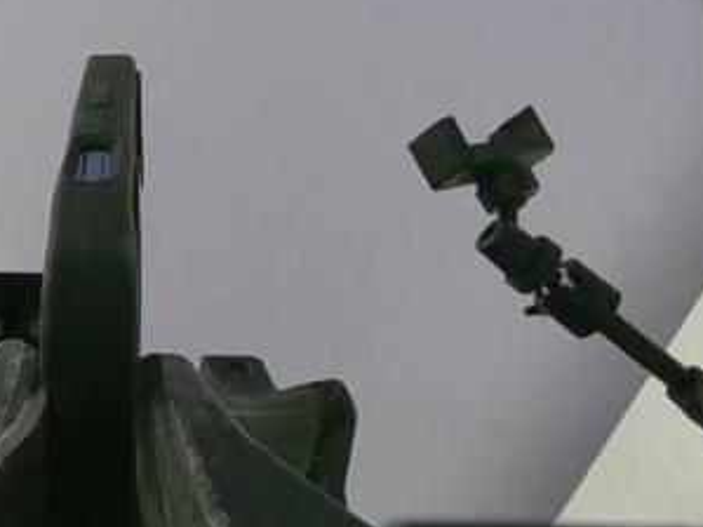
The 3D distance between the surface at column 499, row 36 and the surface at column 283, row 85 comes to 19 centimeters.
The estimated distance from the surface at column 499, row 335 to the surface at column 335, row 248 is 15 centimeters.
The surface at column 335, row 248 sits 87 centimeters from the camera.
From where the picture was taken, the surface at column 499, row 335 is about 90 centimeters away.
